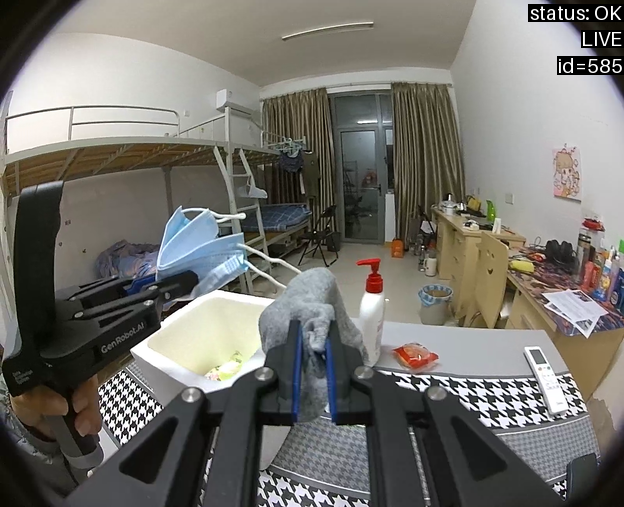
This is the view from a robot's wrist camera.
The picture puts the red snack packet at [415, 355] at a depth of 37.0 centimeters.
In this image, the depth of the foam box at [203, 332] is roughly 31.5 centimeters.
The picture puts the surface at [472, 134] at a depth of 218.5 centimeters.
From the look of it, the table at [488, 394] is 27.0 centimeters from the camera.
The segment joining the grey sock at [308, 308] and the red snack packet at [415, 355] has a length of 33.3 centimeters.
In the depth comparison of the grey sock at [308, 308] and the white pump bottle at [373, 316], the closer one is the grey sock.
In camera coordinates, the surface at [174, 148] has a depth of 146.7 centimeters.
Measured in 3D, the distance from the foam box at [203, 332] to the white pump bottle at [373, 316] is 25.2 centimeters.
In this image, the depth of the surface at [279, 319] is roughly 12.7 centimeters.
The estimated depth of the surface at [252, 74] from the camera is 289.6 centimeters.
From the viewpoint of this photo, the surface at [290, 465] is 21.8 centimeters away.
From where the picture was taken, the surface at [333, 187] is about 363.4 centimeters away.
